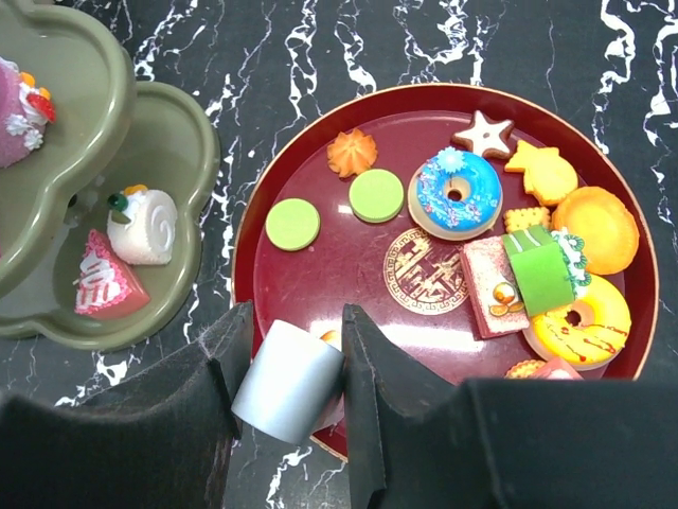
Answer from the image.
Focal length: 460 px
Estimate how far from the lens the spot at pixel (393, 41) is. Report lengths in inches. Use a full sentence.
Relative to the camera, the spot at pixel (393, 41) sits at a depth of 16.8 in.
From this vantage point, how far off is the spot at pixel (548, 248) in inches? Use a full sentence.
The spot at pixel (548, 248) is at a depth of 11.1 in.
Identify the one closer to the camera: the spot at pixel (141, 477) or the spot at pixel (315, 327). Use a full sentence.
Of the spot at pixel (315, 327) and the spot at pixel (141, 477), the one nearer the lens is the spot at pixel (141, 477).
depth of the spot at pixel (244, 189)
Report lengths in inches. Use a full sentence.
The camera sees the spot at pixel (244, 189) at a depth of 15.8 in.
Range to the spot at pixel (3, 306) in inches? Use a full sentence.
From the lens, the spot at pixel (3, 306) is about 14.9 in away.
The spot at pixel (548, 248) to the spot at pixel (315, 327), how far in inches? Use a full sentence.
The segment joining the spot at pixel (548, 248) and the spot at pixel (315, 327) has a length of 6.9 in.
